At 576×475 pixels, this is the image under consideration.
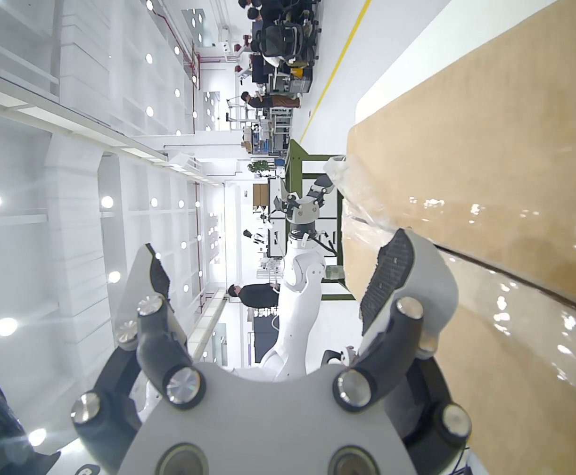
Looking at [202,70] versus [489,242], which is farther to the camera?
[202,70]

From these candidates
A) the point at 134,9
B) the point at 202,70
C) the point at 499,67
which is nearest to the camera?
the point at 499,67

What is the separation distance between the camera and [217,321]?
6.539m

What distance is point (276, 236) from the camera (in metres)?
1.938

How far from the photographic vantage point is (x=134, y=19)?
13.016 ft

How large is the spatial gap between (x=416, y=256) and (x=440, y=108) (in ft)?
0.379

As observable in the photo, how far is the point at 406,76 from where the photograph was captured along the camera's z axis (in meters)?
0.167

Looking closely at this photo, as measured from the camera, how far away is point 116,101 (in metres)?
3.917

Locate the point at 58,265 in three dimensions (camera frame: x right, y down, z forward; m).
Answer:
(-3.986, 0.486, 3.518)

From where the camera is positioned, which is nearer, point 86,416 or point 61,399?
point 86,416

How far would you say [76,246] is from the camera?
12.497 ft

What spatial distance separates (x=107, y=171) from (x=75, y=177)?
0.732 meters

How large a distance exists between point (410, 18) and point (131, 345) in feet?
6.404

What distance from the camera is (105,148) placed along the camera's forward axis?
412.6 cm

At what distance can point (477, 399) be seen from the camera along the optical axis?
122mm

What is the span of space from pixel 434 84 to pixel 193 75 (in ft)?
26.759

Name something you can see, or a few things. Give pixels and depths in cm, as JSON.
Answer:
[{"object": "box", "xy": [479, 158], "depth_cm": 11.1}]

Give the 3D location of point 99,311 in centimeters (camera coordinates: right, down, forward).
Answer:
(-382.8, 149.6, 423.8)
